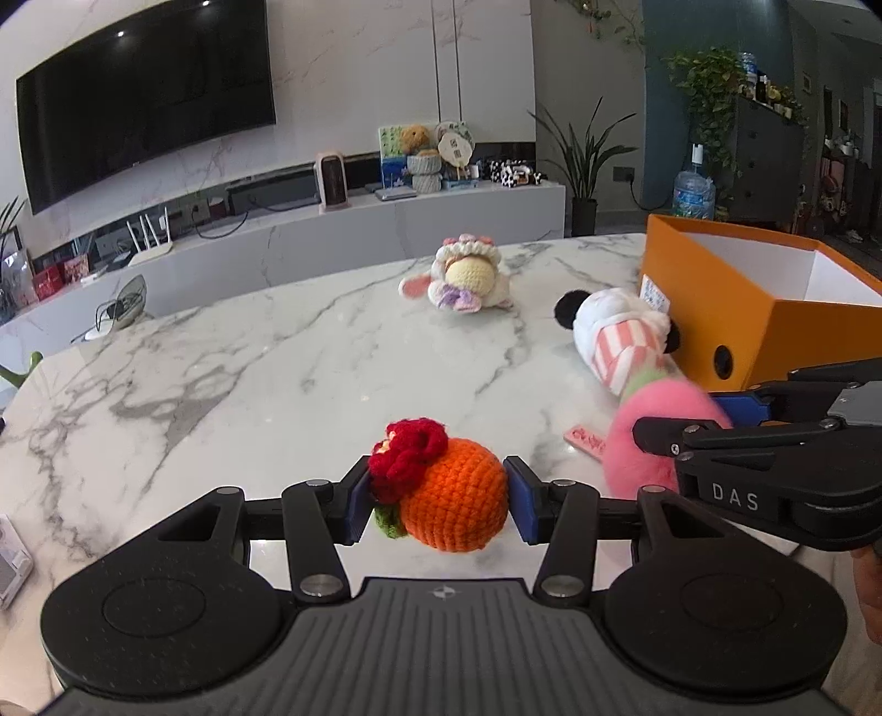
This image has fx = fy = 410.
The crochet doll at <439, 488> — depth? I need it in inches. 4.7 inches
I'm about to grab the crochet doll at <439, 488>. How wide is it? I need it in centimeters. 4.4 centimeters
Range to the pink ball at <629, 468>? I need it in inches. 7.1 inches
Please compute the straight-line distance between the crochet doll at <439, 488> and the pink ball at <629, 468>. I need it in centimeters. 11.0 centimeters
